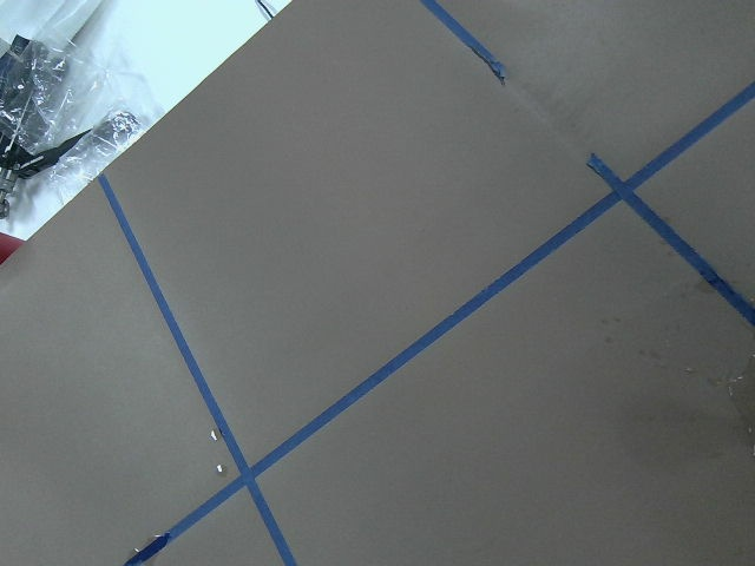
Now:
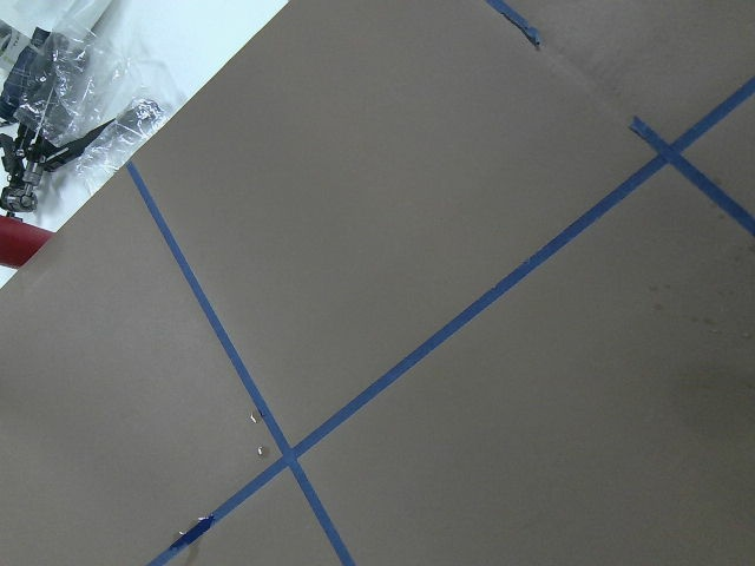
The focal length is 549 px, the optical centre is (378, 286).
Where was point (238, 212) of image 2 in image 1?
[207, 230]
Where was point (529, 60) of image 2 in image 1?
[494, 94]
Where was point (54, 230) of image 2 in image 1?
[25, 238]
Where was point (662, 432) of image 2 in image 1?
[608, 462]
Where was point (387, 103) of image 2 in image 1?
[357, 128]
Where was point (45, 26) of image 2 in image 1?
[25, 34]
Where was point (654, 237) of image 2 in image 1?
[606, 271]
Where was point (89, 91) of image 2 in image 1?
[66, 100]
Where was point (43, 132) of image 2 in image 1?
[18, 140]
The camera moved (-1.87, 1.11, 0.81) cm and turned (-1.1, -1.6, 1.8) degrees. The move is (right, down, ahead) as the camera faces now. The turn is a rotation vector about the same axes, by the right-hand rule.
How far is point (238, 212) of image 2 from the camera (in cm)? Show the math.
Same point in image 1: (207, 230)
Lens distortion: small
With the camera's turn undone = (207, 230) rotated by (1.1, 1.6, -1.8) degrees = (222, 225)
Shift in x = 222 - 238 = -16 px
Pixels from centre = 222 - 378 = -156 px
Depth = (focal length × move right - pixels from centre × move ahead) / shift = (549 × (-1.87) - (-156) × 0.81) / (-16) = (-1026.63 - (-126.36)) / (-16) = -900.27 / (-16) = 56.3 cm
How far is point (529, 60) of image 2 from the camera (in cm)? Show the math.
Same point in image 1: (494, 94)
Lens distortion: small
With the camera's turn undone = (494, 94) rotated by (1.1, 1.6, -1.8) degrees = (505, 77)
Shift in x = 505 - 529 = -24 px
Pixels from centre = 505 - 378 = 127 px
Depth = (focal length × move right - pixels from centre × move ahead) / shift = (549 × (-1.87) - 127 × 0.81) / (-24) = (-1026.63 - 102.87) / (-24) = -1129.5 / (-24) = 47.1 cm
